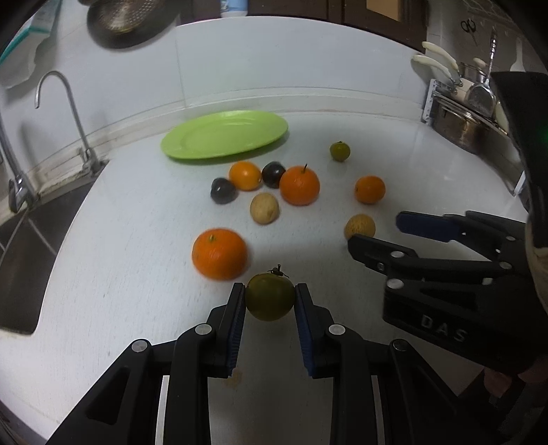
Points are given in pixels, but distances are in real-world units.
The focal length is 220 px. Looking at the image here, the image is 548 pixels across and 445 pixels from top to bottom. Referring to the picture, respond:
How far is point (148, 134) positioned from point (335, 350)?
528mm

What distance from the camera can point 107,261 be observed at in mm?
170

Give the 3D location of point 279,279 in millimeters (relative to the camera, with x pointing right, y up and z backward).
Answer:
(3, -31, -113)

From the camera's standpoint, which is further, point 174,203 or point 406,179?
point 406,179

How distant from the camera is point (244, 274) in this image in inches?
6.47

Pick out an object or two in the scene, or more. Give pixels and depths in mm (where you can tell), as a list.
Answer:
- green fruit [269, 296]: 107 mm
- dish rack [461, 120]

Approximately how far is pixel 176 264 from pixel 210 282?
3.8cm

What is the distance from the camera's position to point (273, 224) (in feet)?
0.666

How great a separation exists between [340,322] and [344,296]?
0.070 feet

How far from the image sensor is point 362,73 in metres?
0.435

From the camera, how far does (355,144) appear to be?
341 mm

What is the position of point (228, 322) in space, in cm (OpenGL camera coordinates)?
(-1.9, -4.2, -8.1)

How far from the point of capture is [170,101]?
1.275ft

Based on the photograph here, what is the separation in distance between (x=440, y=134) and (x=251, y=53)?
0.580 meters

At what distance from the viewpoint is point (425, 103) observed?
0.492 meters

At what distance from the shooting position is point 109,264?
16.8cm

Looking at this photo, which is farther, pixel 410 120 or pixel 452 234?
pixel 410 120

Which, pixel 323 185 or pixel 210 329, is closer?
pixel 210 329
